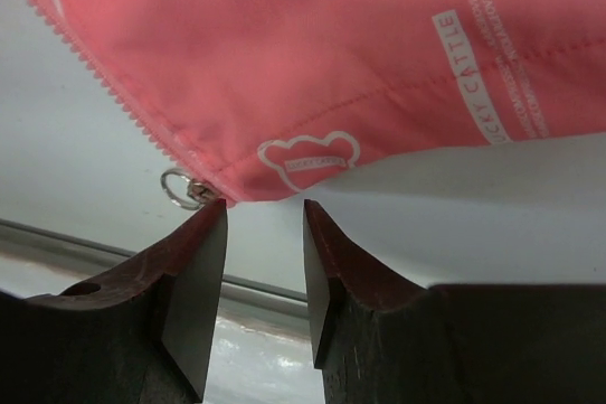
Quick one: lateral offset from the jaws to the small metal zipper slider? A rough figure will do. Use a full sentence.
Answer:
The off-center distance of the small metal zipper slider from the gripper centerline is 27mm to the left.
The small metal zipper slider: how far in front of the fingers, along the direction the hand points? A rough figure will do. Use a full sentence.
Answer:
The remaining forward travel before the fingers are even with the small metal zipper slider is 20mm.
